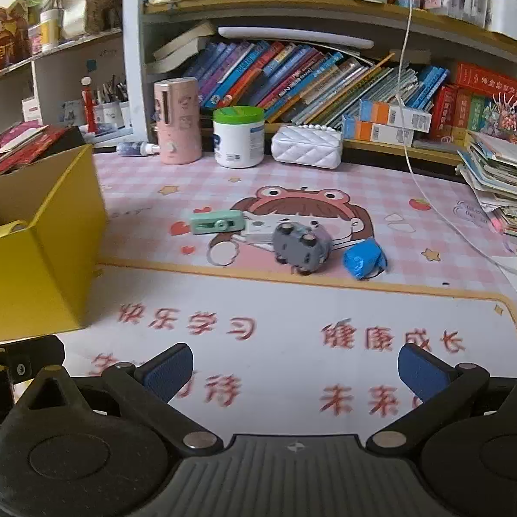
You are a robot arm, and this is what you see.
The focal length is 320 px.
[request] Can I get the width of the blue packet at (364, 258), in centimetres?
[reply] 4 cm
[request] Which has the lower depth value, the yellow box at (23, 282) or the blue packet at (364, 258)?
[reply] The yellow box
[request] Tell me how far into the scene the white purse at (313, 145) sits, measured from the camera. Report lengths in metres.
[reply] 0.52 m
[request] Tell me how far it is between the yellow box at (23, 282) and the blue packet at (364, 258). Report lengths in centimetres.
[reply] 33 cm
